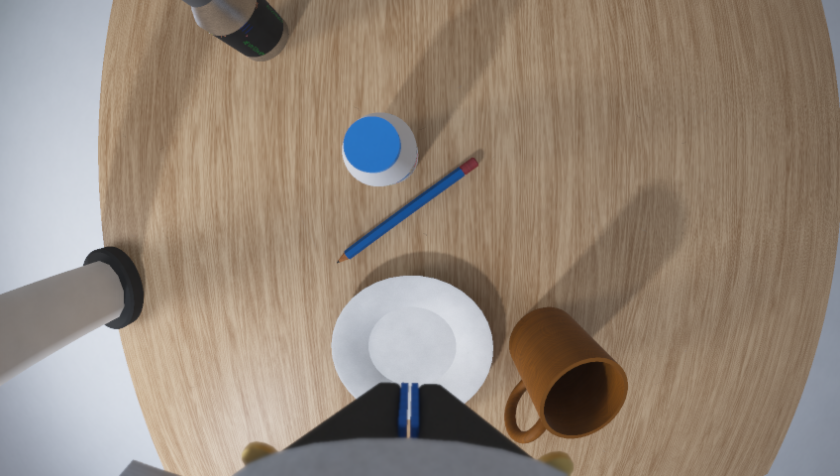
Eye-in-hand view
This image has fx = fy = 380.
**Looking at the wrist camera feed, what's the up/down separation between the pencil and the gripper's pointing line, in metres? Leave out the unit. Use signs: + is up.**
0.022

**What forward advance puts the fingertips level with the plate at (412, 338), in metres? Leave out the unit.**
0.228

**How far forward is the bottle at (243, 26), measured from the fingertips along where the gripper points, in metres? Leave out the unit.**
0.168

**The mug — how far ahead of the fingertips along the approach axis, in metres? Leave out the unit.**
0.175

**What depth does the camera see the pencil at, in metres? Leave out the unit.**
0.308

**Guess how far the bottle at (379, 150) is from the lens. [metres] Leave out the unit.**
0.196

**how far forward must the claw go to be level with the surface at (313, 338)
[metres] Leave out the unit.**
0.234

**How far am I from the surface at (670, 95), measured at the fingertips, in metres? Leave out the unit.**
0.364

